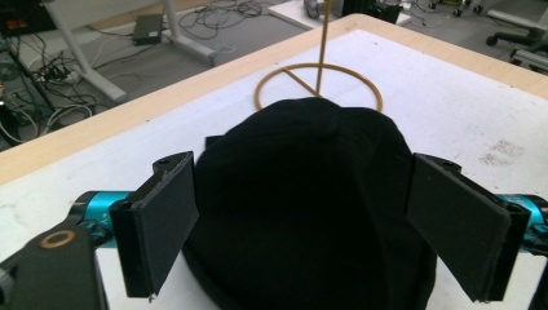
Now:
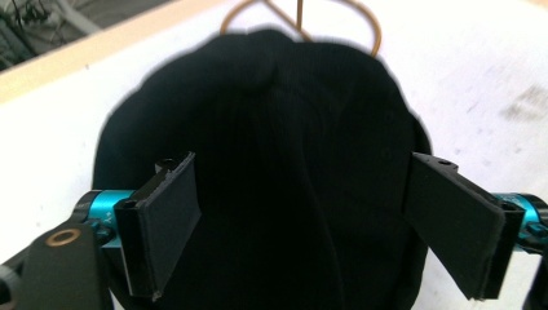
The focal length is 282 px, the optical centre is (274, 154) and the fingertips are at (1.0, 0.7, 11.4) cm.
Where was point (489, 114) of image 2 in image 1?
[471, 160]
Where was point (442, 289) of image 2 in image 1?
[451, 292]
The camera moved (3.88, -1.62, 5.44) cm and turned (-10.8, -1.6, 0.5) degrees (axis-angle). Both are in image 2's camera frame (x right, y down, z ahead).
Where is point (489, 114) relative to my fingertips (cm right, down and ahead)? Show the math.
In image 1: (471, 160)
Lens distortion: small, but the parallax is too slight for a reliable depth
Depth: about 21.8 cm
Right of the camera: about 16.8 cm
Down from the camera: about -3.2 cm
Offset = (right, down, depth) - fingertips = (16.8, -3.2, 21.8) - (1.0, 0.7, 11.4) = (15.8, -3.9, 10.4) cm
Would closing now pinch that exact spot? no
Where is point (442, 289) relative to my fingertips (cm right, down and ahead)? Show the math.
In image 1: (451, 292)
Lens distortion: small
Without the rotation = (451, 292) rotated by (10.8, 1.6, -0.5) degrees = (450, 231)
Disparity in y = 231 - 289 = -58 px
Pixels from centre = 231 - 154 = 77 px
Depth = (focal length * move down - pixels from centre * move ahead) / disparity = (282 * (-1.62) - 77 * 5.44) / (-58) = (-456.84 - 418.88) / (-58) = -875.72 / (-58) = 15.1 cm
Right of the camera = (x - centre x) * depth / focal length = (442 - 274) * 15.1 / 282 = 9.0 cm
Down from the camera = (y - centre y) * depth / focal length = (289 - 154) * 15.1 / 282 = 7.2 cm
Offset = (right, down, depth) - fingertips = (9.0, 7.2, 15.1) - (1.0, 0.7, 11.4) = (8.0, 6.5, 3.7) cm
Would closing now pinch that exact spot? no
